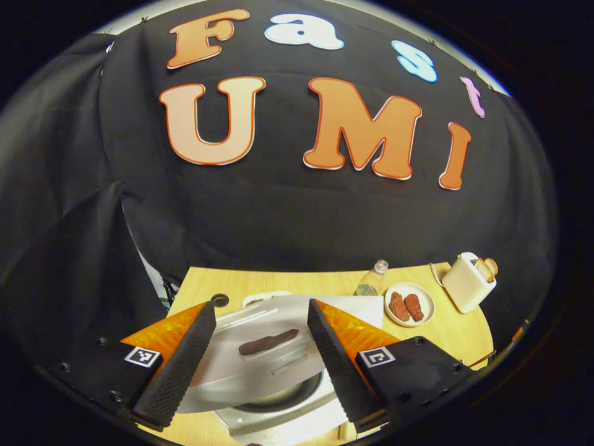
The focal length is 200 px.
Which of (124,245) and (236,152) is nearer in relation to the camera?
(236,152)

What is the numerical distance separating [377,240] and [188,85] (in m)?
0.802

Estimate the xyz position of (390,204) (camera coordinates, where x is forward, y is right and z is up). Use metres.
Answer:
(0.574, 0.298, 0.064)

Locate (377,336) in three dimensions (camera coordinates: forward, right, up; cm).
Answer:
(9.0, 5.1, -7.3)

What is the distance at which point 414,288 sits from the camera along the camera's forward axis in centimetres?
54.7

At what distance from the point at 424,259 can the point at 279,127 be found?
2.541ft

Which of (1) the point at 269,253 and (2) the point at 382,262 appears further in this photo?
(1) the point at 269,253

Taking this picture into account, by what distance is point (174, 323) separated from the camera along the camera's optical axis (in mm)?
92

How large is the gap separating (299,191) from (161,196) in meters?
0.469

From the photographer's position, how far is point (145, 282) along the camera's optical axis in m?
0.716

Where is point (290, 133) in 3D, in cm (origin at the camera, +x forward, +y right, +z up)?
(46.1, -0.8, 25.9)

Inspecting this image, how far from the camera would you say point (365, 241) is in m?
0.639

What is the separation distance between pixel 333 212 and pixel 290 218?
12.9 centimetres

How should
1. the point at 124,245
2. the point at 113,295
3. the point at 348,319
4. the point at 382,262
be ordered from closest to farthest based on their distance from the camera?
the point at 348,319 → the point at 382,262 → the point at 113,295 → the point at 124,245

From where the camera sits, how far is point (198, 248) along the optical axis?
2.122 ft

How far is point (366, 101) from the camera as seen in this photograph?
41.6 centimetres

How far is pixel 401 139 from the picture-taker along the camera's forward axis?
47.1 centimetres

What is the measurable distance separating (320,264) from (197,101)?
2.317ft

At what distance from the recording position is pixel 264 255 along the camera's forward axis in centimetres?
66.2

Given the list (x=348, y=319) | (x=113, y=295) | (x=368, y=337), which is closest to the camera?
(x=368, y=337)

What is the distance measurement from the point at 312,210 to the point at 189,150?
40.9 cm

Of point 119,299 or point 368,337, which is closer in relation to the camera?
point 368,337

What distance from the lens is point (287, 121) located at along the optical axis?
17.48 inches
